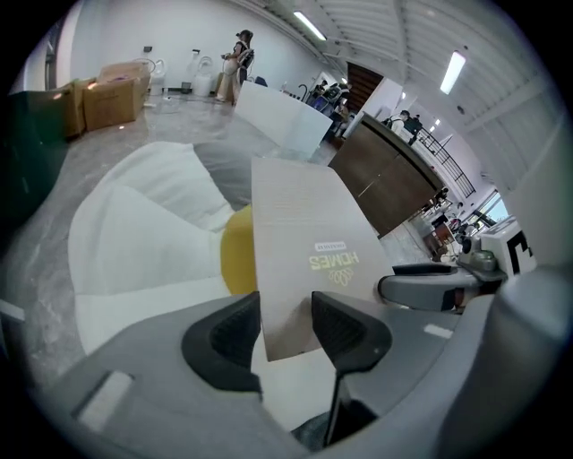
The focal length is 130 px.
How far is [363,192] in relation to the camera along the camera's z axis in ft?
3.175

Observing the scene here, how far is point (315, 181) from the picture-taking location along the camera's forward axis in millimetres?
180

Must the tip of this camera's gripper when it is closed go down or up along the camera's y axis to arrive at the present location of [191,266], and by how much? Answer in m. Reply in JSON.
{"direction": "down", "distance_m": 0.029}

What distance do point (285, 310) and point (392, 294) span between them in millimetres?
100

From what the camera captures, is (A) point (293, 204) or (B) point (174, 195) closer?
(A) point (293, 204)

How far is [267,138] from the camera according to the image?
1496 millimetres

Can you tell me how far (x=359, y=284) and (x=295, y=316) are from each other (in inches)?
2.79

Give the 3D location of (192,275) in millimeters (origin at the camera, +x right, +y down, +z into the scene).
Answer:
(-196, 101, 249)

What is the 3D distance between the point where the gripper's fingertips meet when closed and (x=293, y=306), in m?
0.013

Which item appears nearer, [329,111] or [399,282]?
[399,282]

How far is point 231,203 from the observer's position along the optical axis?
42.5cm

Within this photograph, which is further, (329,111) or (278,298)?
(329,111)

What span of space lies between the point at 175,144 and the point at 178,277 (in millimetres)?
405

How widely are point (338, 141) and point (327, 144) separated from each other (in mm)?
805

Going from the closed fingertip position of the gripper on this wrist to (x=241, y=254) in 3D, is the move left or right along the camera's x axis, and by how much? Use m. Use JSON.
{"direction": "left", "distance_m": 0.110}

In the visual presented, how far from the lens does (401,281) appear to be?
0.095 metres

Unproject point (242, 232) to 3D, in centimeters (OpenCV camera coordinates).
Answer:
(-10.8, 1.1, 34.4)

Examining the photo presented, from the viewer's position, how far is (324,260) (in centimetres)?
12.4

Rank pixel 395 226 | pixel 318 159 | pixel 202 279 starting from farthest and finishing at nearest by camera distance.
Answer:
pixel 318 159, pixel 395 226, pixel 202 279

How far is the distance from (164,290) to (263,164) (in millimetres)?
294

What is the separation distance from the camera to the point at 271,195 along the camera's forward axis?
14.4 cm

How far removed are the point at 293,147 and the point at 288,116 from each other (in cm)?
39.4

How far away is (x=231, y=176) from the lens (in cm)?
41.4

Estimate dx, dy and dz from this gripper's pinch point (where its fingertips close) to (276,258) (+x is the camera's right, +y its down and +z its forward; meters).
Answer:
(-0.014, -0.028, 0.004)

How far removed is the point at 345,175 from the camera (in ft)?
3.355

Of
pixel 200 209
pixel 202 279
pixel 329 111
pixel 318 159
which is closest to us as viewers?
pixel 202 279

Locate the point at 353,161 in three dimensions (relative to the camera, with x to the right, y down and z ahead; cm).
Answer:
(55.5, -53.1, 93.9)
